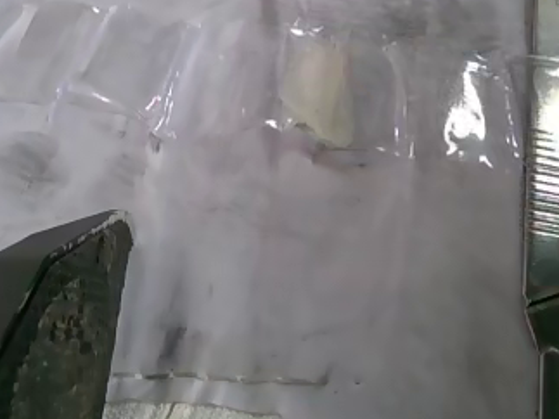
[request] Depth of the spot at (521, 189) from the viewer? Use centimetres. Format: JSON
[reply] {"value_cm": 10.9}
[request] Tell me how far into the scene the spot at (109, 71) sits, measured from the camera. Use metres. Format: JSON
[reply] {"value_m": 0.128}
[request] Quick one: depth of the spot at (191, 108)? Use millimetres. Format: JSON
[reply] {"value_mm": 123}
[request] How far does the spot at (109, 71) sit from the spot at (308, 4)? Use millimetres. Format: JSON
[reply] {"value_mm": 43}
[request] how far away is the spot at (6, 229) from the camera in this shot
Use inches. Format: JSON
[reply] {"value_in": 4.3}
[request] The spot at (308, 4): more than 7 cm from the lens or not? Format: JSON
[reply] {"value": true}
